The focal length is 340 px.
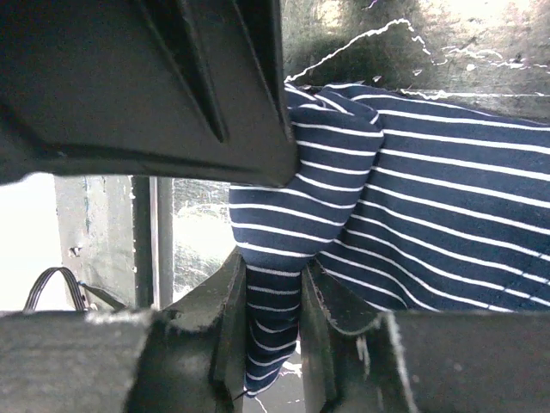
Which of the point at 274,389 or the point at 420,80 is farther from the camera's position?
the point at 274,389

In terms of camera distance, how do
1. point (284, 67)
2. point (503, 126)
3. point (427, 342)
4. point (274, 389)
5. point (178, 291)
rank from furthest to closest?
point (178, 291) → point (274, 389) → point (284, 67) → point (503, 126) → point (427, 342)

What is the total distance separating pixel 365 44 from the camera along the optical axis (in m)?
0.131

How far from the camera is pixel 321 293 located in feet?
0.294

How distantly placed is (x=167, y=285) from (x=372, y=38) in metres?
0.218

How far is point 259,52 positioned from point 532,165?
9.0 cm

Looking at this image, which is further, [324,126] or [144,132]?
[324,126]

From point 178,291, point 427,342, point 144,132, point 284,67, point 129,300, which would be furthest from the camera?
point 129,300

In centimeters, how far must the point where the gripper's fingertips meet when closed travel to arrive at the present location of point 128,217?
14.6

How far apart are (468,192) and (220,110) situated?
0.285 ft

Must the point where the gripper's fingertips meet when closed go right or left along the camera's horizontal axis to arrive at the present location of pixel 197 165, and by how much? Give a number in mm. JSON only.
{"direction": "left", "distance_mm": 17}

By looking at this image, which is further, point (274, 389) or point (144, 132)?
point (274, 389)

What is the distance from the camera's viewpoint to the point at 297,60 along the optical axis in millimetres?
149

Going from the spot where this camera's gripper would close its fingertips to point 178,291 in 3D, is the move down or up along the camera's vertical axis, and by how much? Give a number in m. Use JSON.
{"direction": "down", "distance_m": 0.036}

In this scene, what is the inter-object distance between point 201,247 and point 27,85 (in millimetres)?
166

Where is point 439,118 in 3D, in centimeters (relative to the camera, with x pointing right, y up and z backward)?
(5.7, 3.2, -11.7)

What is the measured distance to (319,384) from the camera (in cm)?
7.9

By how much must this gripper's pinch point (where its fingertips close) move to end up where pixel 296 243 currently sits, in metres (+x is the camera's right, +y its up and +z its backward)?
(0.008, 0.008, 0.036)

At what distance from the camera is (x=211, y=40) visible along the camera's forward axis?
0.071 meters

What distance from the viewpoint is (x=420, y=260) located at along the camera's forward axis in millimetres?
119

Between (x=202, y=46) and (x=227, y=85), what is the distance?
0.46 inches

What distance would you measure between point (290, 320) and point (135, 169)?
79mm

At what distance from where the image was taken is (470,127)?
0.369 ft

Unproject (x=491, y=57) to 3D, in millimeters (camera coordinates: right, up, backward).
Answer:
(70, 50, -108)

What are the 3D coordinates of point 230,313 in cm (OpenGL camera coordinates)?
(-1.2, -2.6, -8.3)

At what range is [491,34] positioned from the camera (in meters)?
0.108

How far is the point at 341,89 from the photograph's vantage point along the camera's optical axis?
0.133 m
